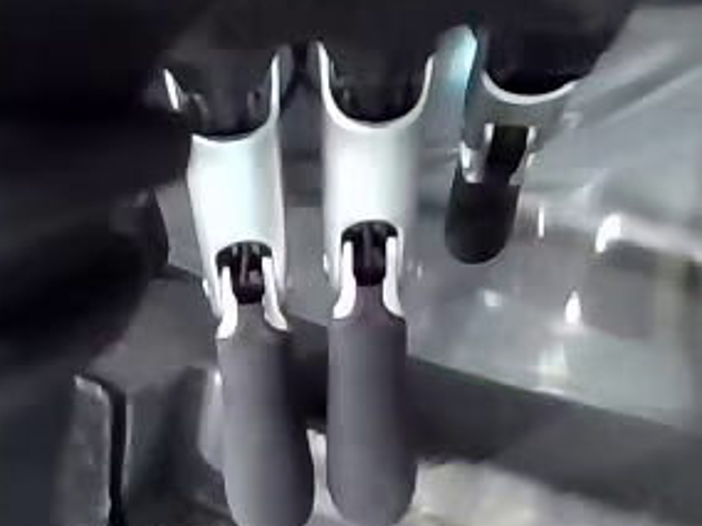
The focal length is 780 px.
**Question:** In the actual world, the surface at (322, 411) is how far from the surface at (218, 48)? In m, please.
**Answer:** 0.077

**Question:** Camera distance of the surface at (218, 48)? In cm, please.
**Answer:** 10.0

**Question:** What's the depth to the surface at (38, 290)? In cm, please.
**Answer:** 6.1

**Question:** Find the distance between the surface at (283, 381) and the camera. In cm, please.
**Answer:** 14.1

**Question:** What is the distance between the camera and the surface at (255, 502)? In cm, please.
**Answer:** 13.6

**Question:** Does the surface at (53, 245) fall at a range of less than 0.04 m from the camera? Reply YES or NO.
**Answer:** NO

